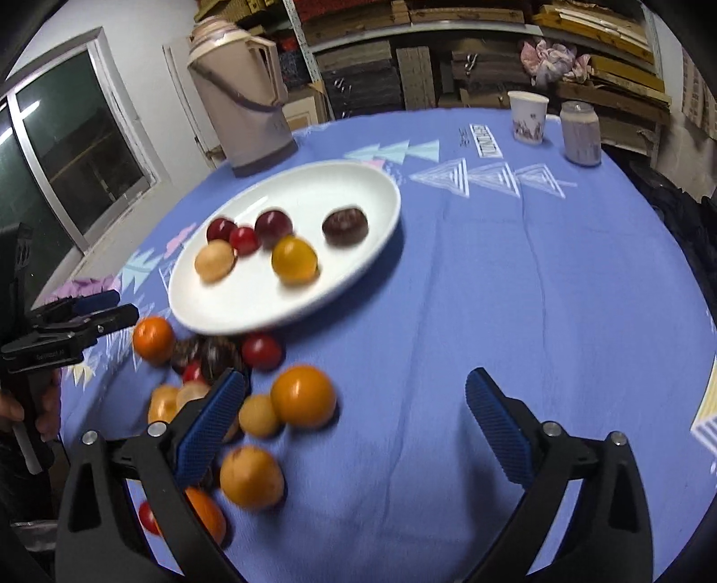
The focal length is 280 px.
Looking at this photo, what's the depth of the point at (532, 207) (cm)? 23.3 cm
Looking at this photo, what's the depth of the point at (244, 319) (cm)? 22.0 cm
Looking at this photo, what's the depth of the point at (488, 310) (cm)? 17.6 cm
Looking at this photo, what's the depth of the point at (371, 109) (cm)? 119.1 cm
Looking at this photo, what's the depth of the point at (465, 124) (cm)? 43.1 cm
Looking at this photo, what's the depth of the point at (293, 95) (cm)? 113.1 cm
